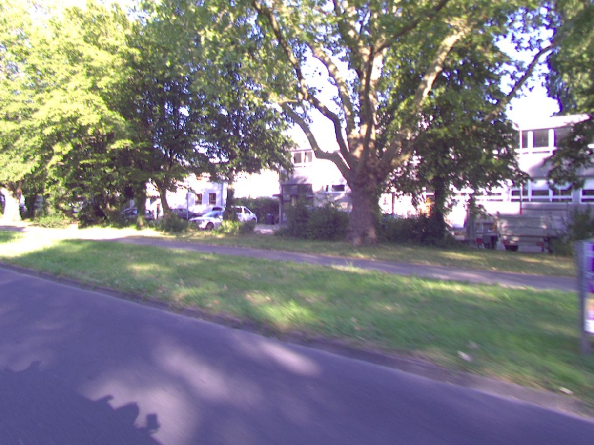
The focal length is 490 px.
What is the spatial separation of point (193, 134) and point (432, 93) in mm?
16609

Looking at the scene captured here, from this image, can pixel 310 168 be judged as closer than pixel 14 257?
No

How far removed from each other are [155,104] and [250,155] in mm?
6555

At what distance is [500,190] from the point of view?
43651mm

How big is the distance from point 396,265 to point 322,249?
432cm

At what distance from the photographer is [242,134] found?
26.9 m

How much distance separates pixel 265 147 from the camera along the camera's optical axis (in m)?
26.7

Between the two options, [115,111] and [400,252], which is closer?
[400,252]

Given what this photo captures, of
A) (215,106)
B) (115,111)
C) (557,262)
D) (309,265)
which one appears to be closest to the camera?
(309,265)

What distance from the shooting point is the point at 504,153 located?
63.1ft

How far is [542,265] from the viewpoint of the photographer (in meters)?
12.4

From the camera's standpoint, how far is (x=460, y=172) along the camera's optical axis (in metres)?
19.4

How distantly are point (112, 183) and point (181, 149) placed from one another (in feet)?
23.0

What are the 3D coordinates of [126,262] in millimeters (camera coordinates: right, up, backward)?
(-3808, -868, -10621)

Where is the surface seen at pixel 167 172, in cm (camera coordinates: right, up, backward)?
(-745, 277, -2738)

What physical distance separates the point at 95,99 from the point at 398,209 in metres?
15.0

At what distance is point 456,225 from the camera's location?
63.2 feet

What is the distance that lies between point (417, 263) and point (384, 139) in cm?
771

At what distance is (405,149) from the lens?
718 inches

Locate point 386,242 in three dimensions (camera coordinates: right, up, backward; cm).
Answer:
(314, -68, -1766)

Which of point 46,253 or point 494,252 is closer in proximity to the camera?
point 46,253

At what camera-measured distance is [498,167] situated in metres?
19.6

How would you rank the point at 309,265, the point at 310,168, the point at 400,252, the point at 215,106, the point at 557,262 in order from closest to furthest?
1. the point at 309,265
2. the point at 557,262
3. the point at 400,252
4. the point at 215,106
5. the point at 310,168
